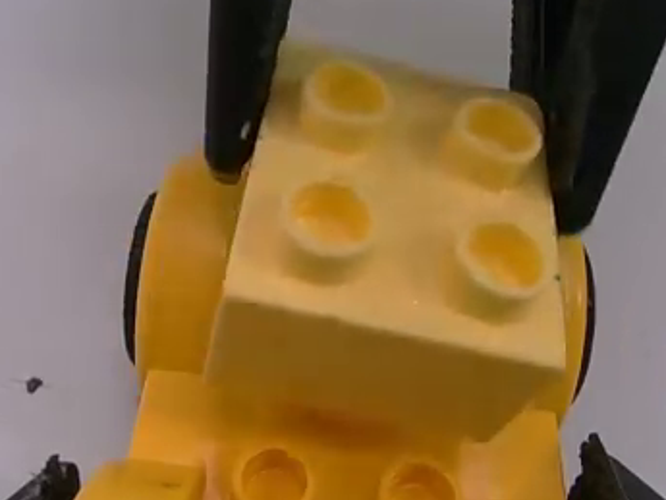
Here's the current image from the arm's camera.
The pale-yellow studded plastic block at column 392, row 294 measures three centimetres across.
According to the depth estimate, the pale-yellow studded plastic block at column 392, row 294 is eight centimetres from the camera.
